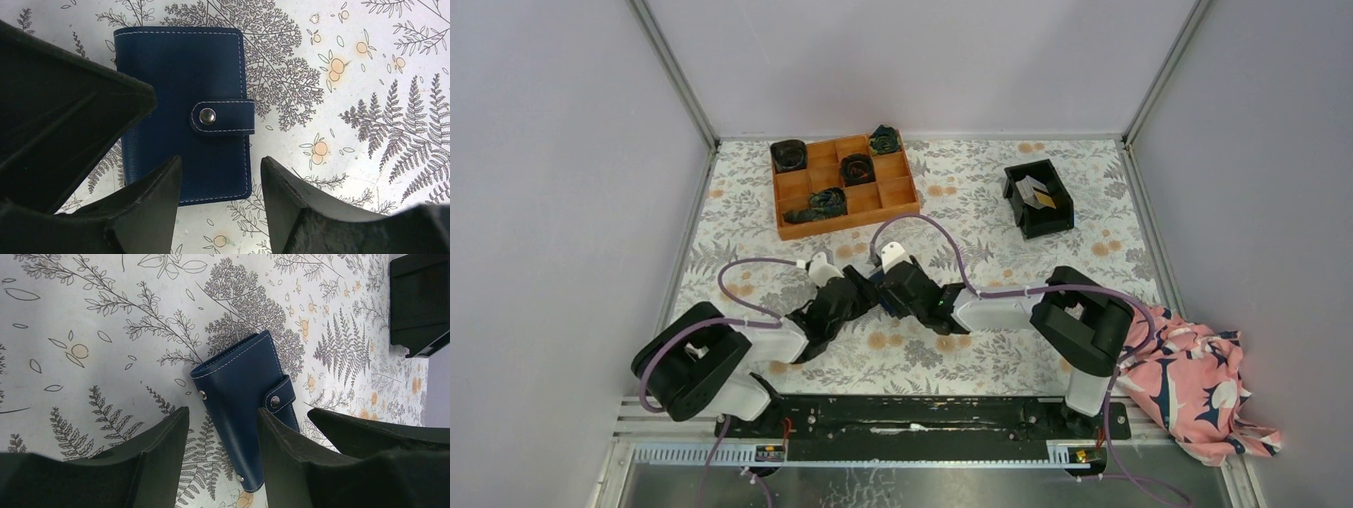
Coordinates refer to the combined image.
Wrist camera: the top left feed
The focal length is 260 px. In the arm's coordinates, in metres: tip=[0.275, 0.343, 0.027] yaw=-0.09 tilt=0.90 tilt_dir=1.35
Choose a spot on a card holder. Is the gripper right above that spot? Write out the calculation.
Card holder: at (183, 103)
Going straight down, the gripper lands at: (219, 161)
Gap right in the picture ~ -0.021 m
Gap up in the picture ~ 0.033 m
Picture right, in the arm's axes = (cos(yaw), sin(yaw)) = (cos(-0.09), sin(-0.09)) = (0.996, -0.090)
Picture up, in the arm's axes = (-sin(yaw), cos(yaw)) = (0.090, 0.996)
Move = gap right * picture right + gap up * picture up = -0.021 * (0.996, -0.090) + 0.033 * (0.090, 0.996) = (-0.018, 0.035) m
New position = tip + move = (0.275, 0.343) + (-0.018, 0.035) = (0.257, 0.378) m
Distance to move = sqrt((-0.018)**2 + 0.035**2) = 0.039 m
Lined up (within 0.02 m)? 0.039 >= 0.02, so no
